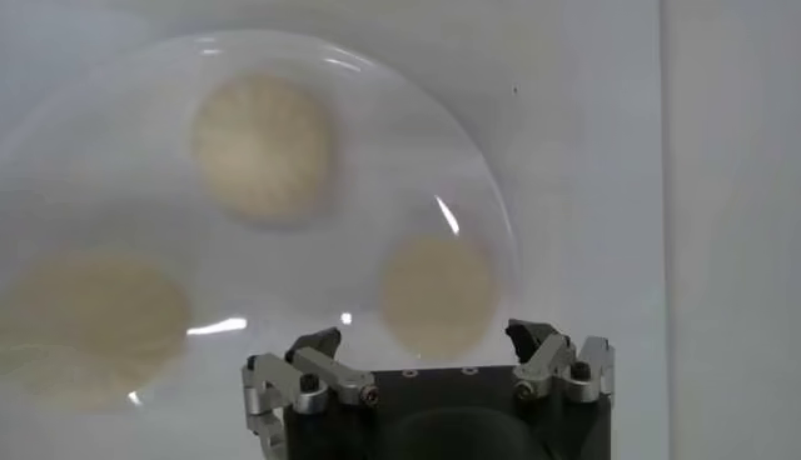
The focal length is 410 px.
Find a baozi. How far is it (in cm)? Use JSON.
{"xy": [436, 294], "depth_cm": 29.4}
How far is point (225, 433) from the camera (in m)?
0.249
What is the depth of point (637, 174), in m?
0.359
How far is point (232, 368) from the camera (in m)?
0.250
